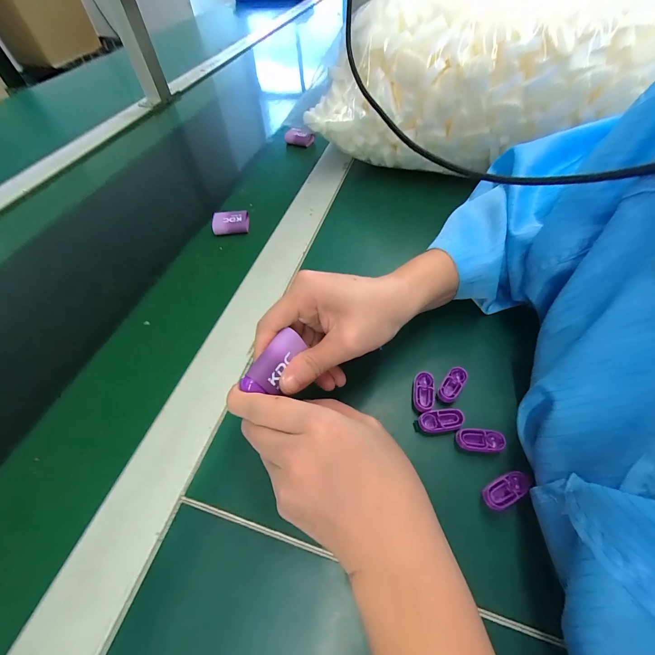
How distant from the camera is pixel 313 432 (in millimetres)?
158

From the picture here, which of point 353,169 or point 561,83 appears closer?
point 561,83

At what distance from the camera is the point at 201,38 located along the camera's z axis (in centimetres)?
146.2

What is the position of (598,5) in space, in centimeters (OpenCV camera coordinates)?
(23.6, -28.0, 26.4)

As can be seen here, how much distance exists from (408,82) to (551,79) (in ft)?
0.453

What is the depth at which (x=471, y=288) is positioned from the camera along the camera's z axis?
10.16 inches

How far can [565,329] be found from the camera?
21.5cm

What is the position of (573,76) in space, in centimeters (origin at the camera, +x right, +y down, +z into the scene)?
(23.4, -23.8, 28.8)

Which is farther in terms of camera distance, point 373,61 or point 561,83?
point 373,61

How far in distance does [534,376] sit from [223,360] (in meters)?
0.258

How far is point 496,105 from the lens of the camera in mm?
322

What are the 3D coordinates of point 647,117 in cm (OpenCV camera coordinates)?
(18.7, -12.3, 17.8)

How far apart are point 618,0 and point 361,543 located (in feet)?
1.531

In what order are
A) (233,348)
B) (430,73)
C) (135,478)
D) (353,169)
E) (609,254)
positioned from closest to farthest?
(609,254)
(135,478)
(233,348)
(430,73)
(353,169)

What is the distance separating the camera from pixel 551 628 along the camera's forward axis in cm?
17.4

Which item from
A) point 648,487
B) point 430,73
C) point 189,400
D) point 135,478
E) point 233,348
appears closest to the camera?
point 648,487

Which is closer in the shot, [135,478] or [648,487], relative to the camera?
[648,487]

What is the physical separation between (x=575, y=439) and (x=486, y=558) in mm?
95

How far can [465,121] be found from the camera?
1.127 ft

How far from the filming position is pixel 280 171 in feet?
2.828

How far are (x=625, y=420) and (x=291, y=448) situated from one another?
17.8 cm

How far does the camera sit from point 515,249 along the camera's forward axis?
254mm

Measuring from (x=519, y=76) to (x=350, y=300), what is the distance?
30.7cm
